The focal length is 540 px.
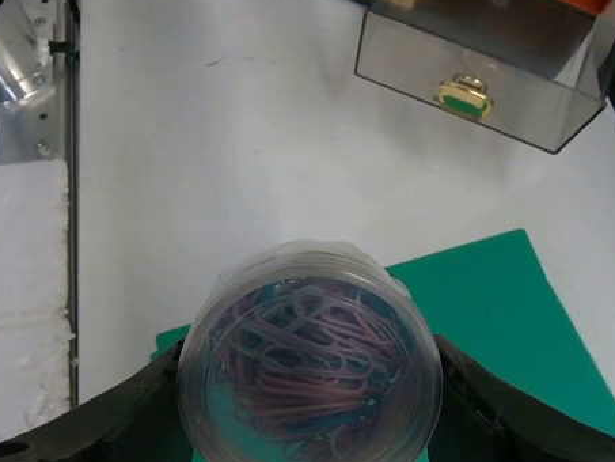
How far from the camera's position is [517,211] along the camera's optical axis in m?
0.453

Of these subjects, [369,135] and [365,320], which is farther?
[369,135]

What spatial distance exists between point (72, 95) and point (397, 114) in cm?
28.3

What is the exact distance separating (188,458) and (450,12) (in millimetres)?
461

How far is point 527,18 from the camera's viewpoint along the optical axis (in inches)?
17.85

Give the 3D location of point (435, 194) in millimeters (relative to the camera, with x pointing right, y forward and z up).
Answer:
(108, 454, 30)

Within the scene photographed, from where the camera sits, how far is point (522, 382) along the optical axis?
0.385m

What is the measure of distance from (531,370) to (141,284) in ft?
0.991

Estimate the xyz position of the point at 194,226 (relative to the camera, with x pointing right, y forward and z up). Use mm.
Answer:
(-90, 430, 3)

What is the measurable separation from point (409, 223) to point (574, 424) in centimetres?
36.3

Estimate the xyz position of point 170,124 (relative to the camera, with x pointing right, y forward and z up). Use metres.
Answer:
(-0.117, 0.463, 0.090)

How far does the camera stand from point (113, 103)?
46.7cm

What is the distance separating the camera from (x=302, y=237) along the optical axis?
0.433 meters

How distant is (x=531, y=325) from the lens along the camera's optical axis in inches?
15.98

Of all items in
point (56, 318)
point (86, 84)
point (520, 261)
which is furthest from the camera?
point (86, 84)

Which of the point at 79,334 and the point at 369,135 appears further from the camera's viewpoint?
the point at 369,135

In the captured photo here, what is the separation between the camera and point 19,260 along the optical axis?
407mm

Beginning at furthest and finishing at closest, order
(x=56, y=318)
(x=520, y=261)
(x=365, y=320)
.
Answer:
(x=520, y=261), (x=56, y=318), (x=365, y=320)

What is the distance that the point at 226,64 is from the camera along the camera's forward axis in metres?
0.488

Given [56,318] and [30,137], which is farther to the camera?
[30,137]

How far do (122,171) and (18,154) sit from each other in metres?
0.082

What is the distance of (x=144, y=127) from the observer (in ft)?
1.512

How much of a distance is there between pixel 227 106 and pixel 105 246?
0.158m
